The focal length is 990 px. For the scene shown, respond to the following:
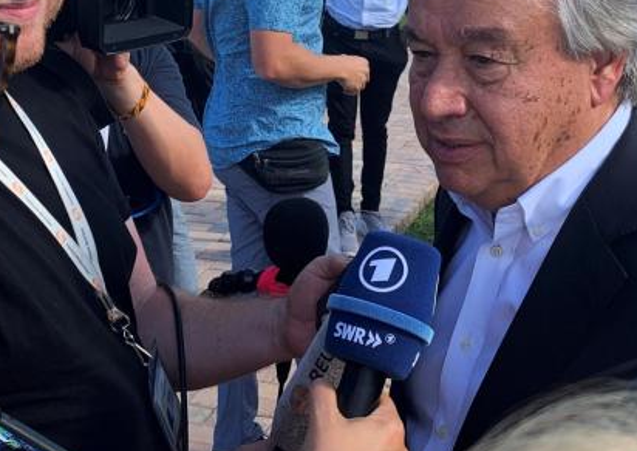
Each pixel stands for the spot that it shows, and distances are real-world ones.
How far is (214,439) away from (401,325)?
109 inches

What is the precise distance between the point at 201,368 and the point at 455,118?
2.64 ft

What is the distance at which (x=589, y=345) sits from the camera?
6.00 feet

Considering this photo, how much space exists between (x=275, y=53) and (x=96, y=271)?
209 centimetres

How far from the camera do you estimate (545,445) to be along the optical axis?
0.76 meters

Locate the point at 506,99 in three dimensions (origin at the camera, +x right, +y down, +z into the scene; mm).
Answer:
(386, -258, 1997)

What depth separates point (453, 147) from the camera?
2.09m

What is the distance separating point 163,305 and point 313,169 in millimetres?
1821

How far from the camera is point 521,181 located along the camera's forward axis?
204cm

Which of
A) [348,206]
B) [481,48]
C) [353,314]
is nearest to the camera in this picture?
[353,314]

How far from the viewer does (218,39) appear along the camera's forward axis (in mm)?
4063

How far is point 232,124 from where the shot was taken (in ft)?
13.1

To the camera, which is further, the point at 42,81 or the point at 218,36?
the point at 218,36

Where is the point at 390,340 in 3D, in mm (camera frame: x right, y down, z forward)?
(118, 184, 1635)

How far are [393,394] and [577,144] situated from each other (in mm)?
678

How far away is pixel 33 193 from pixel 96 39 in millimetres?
422

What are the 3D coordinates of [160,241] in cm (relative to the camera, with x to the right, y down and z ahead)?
(-52, 5, 335)

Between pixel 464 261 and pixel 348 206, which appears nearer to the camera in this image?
pixel 464 261

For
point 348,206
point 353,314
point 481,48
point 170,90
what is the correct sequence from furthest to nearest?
1. point 348,206
2. point 170,90
3. point 481,48
4. point 353,314

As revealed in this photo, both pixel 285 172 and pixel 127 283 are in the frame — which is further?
pixel 285 172

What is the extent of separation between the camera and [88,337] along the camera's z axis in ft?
5.89

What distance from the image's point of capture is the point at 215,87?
4138 millimetres

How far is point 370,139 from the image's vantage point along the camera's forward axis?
6.93 meters
